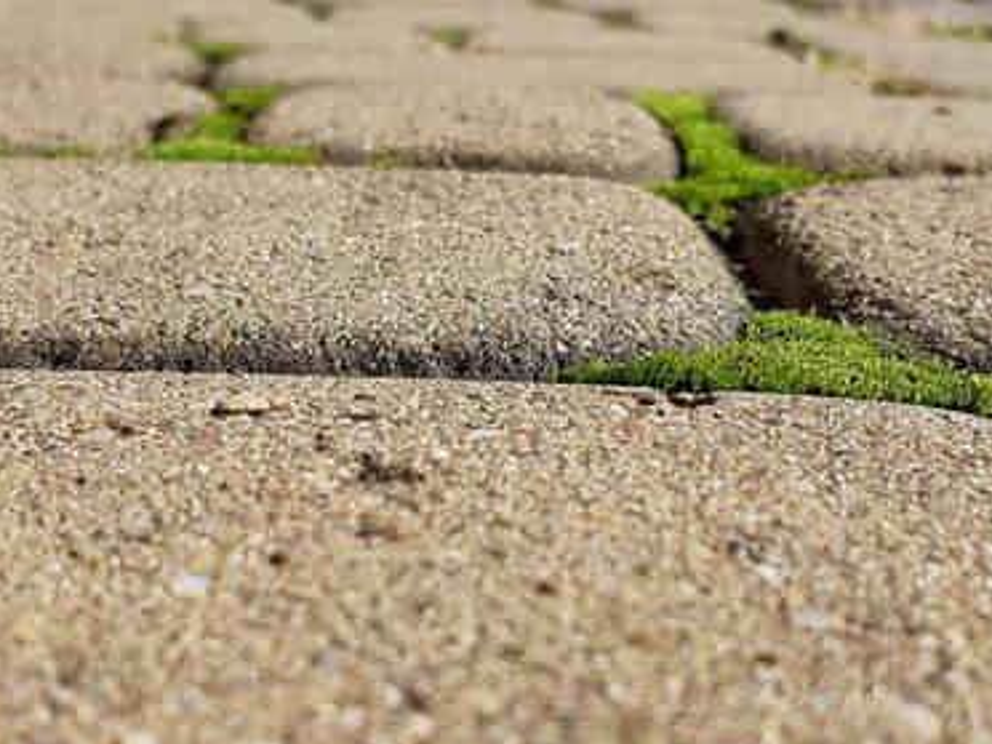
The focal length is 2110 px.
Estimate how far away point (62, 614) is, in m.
0.325
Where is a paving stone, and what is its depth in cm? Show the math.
Pixel: (534, 70)
Endpoints: (220, 70), (860, 92)
Span in pixels = √((860 - 220)² + (92 - 70)²) = 640 px
Actual span ≈ 20.0 cm
Distance from the camera = focal length · actual span / span in pixels = 2110 · 20.0 / 640 = 65.9 cm
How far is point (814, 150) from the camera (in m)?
0.544
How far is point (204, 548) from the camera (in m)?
0.338
